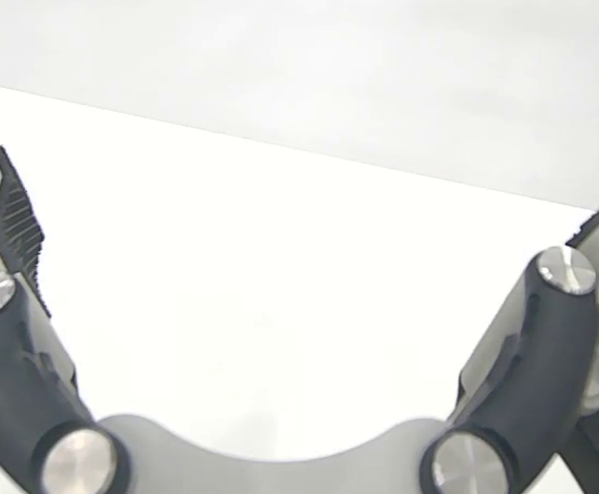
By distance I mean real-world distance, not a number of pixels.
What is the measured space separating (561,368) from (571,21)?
176.3cm

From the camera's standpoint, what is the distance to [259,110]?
59.22 inches

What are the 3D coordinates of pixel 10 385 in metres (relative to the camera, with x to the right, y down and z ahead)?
(-0.039, 0.018, 0.075)

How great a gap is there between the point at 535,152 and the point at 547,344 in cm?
129.6

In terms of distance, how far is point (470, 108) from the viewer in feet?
4.445

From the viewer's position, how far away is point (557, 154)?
121.5 cm

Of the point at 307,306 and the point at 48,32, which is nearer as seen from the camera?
the point at 307,306

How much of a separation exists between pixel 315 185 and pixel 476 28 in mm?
1331

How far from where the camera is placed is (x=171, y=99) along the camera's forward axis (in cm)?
160.7

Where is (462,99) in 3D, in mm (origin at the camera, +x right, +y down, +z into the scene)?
(442, -394, 1378)

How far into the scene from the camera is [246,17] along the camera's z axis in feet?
5.924

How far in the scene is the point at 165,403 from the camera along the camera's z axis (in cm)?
41.8

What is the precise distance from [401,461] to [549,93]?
1.479 m

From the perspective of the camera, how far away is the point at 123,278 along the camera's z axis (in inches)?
19.07

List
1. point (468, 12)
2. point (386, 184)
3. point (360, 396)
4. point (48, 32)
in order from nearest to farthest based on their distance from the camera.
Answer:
point (360, 396), point (386, 184), point (468, 12), point (48, 32)

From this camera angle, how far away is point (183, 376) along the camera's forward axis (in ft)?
1.399

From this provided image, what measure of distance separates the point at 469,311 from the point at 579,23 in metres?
1.474

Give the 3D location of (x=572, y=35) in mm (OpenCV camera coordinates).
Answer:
(815, -613, 1439)

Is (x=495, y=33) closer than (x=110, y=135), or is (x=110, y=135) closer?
(x=110, y=135)

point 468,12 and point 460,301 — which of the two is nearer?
point 460,301

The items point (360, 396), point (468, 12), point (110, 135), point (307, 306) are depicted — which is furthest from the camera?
point (468, 12)

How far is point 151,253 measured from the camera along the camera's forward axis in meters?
0.492

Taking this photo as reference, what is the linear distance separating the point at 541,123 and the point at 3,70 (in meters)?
1.889
